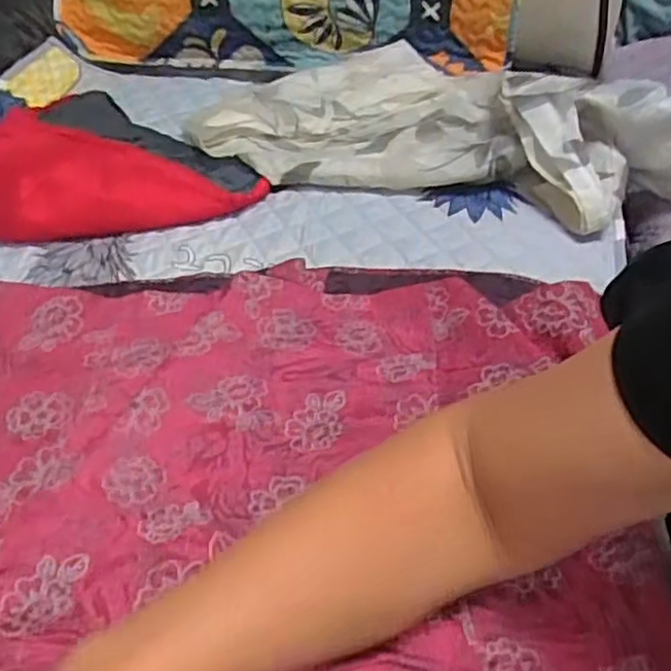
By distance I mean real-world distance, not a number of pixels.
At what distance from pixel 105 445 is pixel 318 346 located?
17.8 centimetres

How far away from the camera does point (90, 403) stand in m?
0.54

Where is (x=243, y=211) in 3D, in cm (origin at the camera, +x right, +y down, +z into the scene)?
(-9.4, -12.7, 73.1)

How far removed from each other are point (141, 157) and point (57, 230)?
0.12 meters

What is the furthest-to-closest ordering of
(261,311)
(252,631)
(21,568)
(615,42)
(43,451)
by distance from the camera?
(615,42), (261,311), (43,451), (21,568), (252,631)

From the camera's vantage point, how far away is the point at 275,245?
0.69 metres

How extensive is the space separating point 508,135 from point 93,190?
1.402ft

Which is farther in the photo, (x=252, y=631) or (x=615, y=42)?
(x=615, y=42)

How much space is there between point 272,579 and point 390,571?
5.8 centimetres

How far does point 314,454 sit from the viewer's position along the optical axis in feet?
1.64

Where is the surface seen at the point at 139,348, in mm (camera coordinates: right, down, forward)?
(-162, 10, 595)

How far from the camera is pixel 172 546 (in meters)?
0.45

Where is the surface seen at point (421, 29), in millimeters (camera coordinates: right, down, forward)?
(122, -435, 1004)

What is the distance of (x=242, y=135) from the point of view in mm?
786

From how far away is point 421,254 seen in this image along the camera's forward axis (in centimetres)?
66.8

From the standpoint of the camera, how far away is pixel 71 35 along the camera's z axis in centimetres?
108.8

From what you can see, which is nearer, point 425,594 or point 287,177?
point 425,594

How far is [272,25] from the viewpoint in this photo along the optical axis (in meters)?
1.06

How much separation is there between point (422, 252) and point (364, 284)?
0.07 metres

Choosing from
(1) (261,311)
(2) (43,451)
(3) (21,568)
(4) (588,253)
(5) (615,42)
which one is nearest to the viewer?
(3) (21,568)

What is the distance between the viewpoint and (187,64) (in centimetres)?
107.5

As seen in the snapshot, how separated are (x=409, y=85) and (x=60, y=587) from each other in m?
0.69

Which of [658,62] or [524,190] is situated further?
[658,62]
